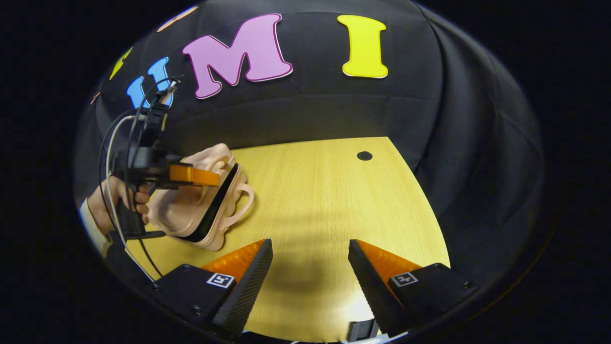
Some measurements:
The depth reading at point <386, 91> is 43.4 cm.
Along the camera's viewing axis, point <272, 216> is 39.7 cm out.
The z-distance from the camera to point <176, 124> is 50.0 cm.
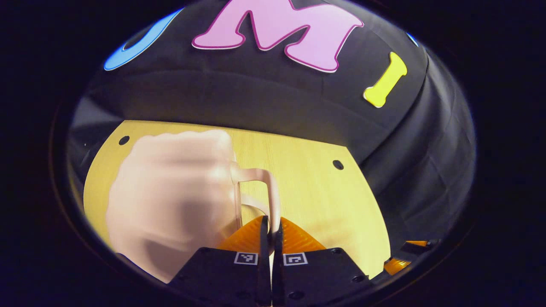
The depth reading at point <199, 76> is 26.8 cm.
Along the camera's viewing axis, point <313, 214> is 35.1 cm out.
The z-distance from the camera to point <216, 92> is 33.0 cm.
